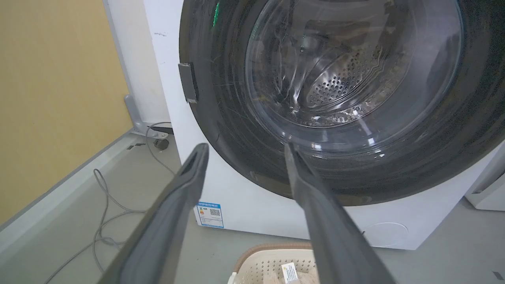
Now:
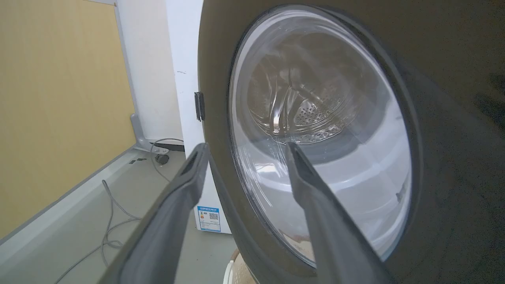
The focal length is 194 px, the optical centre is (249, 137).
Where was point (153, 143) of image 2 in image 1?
[150, 127]
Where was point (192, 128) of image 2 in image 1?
[181, 111]
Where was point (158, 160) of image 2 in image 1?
[156, 145]
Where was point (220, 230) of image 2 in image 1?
[223, 226]
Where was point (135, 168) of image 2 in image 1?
[132, 154]
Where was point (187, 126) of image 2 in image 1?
[174, 108]
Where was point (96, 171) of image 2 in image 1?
[89, 159]
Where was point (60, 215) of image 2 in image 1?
[53, 208]
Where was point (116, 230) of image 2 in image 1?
[110, 224]
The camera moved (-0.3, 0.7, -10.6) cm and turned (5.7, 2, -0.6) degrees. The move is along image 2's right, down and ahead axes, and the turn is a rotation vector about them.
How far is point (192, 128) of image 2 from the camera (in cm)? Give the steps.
Same point in image 1: (181, 111)
Lens distortion: small
Corrected for the turn = (181, 111) rotated by (-5.7, -2, 0.6) degrees = (174, 129)
Parallax in x = 174 - 192 = -18 px
Pixels from centre = 174 - 249 = -75 px
Depth = (focal length * move right - pixels from centre * move ahead) / parallax = (194 * (-0.3) - (-75) * (-10.6)) / (-18) = (-58.2 - 795) / (-18) = -853.2 / (-18) = 47.4 cm
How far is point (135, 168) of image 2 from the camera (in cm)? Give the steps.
Same point in image 1: (132, 154)
Lens distortion: small
Corrected for the turn = (132, 154) rotated by (-5.7, -2, 0.6) degrees = (121, 173)
Parallax in x = 121 - 135 = -14 px
Pixels from centre = 121 - 249 = -128 px
Depth = (focal length * move right - pixels from centre * move ahead) / parallax = (194 * (-0.3) - (-128) * (-10.6)) / (-14) = (-58.2 - 1356.8) / (-14) = -1415 / (-14) = 101.1 cm
